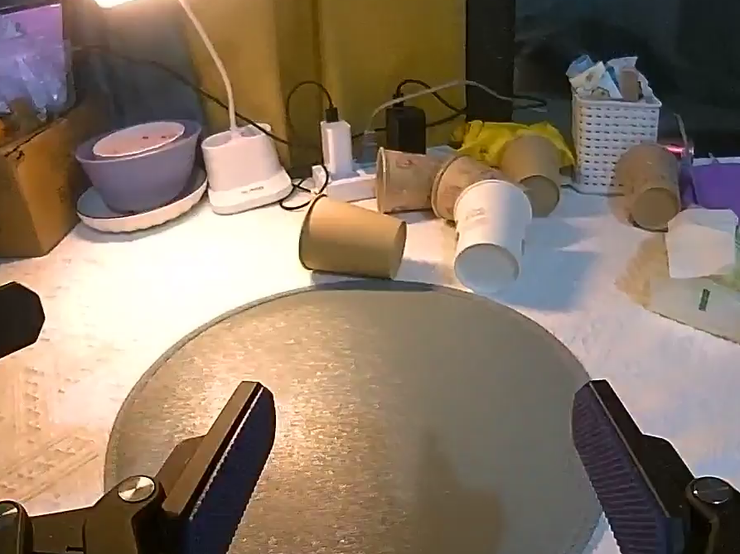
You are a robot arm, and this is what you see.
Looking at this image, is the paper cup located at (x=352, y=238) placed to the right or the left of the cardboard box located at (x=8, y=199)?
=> right
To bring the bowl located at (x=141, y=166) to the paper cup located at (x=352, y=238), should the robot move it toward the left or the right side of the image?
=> right
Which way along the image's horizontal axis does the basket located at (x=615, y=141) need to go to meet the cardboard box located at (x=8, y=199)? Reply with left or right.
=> left
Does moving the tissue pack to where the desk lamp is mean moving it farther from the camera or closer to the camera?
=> farther
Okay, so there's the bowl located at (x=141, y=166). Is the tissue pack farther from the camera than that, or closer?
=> closer
